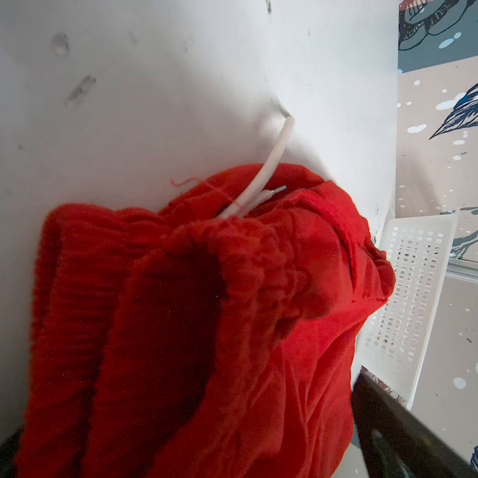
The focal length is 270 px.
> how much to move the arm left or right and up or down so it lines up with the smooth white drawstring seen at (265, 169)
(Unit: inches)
0.9 inches right, 2.2 inches up
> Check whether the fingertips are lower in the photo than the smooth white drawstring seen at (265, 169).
yes
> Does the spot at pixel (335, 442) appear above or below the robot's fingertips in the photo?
below
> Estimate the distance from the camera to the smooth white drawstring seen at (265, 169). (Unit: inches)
5.1 inches
